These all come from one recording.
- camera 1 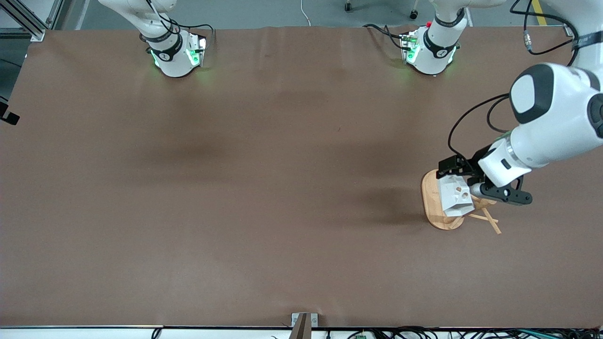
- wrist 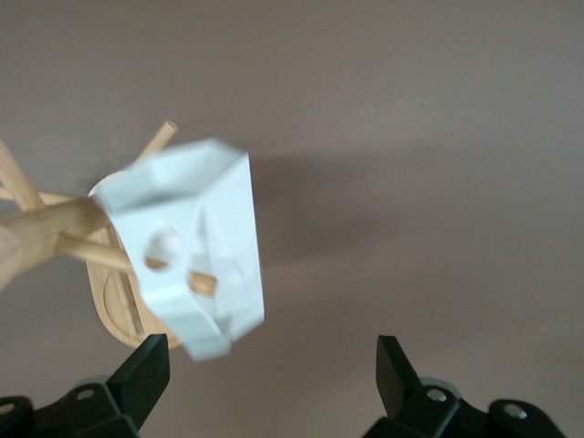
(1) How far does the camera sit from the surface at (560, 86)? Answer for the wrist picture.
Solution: 0.514 m.
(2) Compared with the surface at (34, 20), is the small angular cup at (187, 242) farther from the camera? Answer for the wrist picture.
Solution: No.
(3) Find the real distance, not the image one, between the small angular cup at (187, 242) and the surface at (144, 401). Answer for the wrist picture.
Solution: 0.063 m.
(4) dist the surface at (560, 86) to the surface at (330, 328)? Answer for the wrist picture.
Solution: 0.486 m.
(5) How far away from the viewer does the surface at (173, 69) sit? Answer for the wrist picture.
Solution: 0.397 m.
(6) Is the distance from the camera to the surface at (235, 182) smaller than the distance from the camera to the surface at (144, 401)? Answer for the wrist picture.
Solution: No.
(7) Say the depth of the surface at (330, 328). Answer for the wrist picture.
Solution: 0.486 m.
